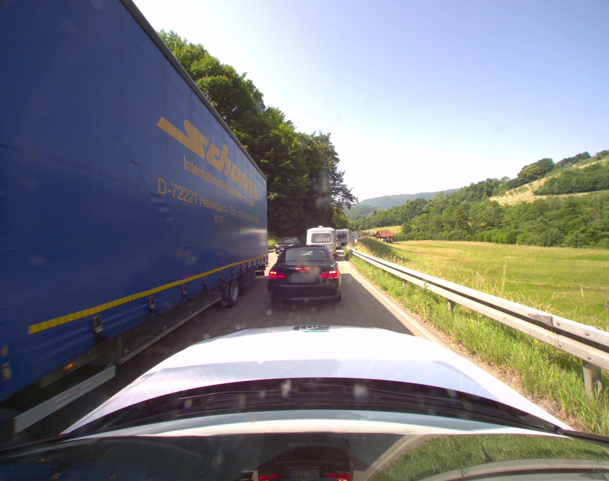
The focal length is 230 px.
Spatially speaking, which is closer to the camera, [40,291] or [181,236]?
[40,291]

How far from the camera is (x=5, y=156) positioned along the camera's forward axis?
1829 mm

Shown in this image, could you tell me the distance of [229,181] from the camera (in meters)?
5.14

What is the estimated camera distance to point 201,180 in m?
3.84

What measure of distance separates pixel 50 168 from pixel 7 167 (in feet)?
1.13

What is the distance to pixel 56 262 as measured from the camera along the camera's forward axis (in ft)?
6.00

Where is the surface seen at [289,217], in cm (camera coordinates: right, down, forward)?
(-303, -322, 3494)

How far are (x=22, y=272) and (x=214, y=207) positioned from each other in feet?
8.57

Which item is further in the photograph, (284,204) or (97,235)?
(284,204)

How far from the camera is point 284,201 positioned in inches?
1362

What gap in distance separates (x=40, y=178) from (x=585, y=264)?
6082 centimetres

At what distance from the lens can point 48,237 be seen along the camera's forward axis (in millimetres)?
1840

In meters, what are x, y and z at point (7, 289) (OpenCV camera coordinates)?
(-2.36, 0.39, 1.78)

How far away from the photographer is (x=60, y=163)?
1.81 m

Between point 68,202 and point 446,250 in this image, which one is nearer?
point 68,202

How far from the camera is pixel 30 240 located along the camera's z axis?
1.85 m

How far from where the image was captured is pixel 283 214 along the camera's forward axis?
35451mm

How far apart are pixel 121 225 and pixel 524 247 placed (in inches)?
3954

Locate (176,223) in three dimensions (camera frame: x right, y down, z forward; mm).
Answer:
(-1785, -203, 3067)

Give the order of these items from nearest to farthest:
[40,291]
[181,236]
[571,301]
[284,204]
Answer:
[40,291]
[181,236]
[571,301]
[284,204]

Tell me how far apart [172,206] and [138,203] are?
0.61 metres

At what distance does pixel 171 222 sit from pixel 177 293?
0.93 meters

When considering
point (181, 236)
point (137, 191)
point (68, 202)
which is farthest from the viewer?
point (181, 236)
